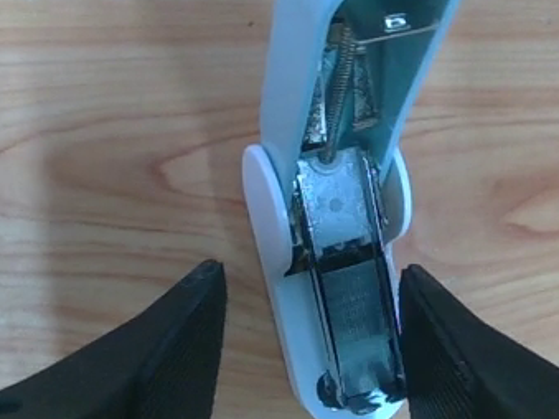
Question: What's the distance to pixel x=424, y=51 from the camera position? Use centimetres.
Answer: About 10.7 centimetres

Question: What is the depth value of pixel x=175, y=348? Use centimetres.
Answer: About 9.8 centimetres

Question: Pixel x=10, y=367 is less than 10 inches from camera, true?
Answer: Yes

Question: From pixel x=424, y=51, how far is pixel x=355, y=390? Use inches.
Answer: About 2.8 inches

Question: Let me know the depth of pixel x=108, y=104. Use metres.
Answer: About 0.148 metres

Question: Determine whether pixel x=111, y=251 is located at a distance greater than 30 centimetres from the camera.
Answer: No

